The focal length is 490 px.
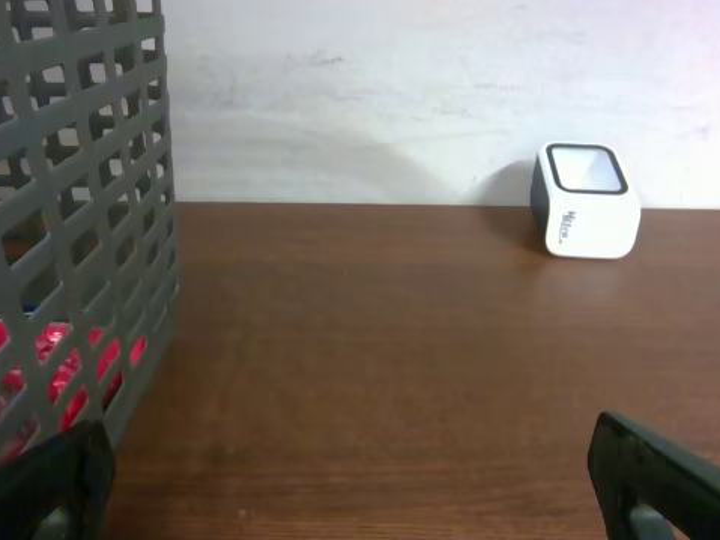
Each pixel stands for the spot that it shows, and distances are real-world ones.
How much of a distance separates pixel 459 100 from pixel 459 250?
179 mm

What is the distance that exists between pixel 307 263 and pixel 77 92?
306 mm

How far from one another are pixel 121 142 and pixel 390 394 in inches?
8.99

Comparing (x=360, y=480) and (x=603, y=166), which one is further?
(x=603, y=166)

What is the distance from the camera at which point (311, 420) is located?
31.7cm

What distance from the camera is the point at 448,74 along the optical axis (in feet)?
1.796

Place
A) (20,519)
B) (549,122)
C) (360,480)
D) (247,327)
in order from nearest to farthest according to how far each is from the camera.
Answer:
1. (20,519)
2. (360,480)
3. (247,327)
4. (549,122)

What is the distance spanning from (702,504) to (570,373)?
0.319 m

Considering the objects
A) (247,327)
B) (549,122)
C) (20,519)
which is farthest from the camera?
(549,122)

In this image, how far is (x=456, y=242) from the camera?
1.774ft

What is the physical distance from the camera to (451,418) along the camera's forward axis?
322mm

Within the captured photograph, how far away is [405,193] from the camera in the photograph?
0.623 meters

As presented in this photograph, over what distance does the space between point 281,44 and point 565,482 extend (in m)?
0.494

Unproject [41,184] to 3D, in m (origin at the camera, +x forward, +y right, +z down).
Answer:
(0.182, -0.121, -0.032)

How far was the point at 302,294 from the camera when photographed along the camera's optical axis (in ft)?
1.453

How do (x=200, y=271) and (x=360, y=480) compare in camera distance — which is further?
(x=200, y=271)

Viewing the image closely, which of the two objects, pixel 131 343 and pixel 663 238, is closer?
pixel 131 343

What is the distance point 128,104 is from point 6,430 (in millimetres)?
169

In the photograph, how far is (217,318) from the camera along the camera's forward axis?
0.407 m

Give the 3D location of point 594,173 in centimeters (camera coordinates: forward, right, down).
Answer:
(51.6, 24.8, -10.2)

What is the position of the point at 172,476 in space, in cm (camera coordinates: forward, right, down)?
(27.7, -10.8, 11.8)

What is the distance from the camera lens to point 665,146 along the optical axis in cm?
58.3

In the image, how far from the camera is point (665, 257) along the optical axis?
20.55 inches
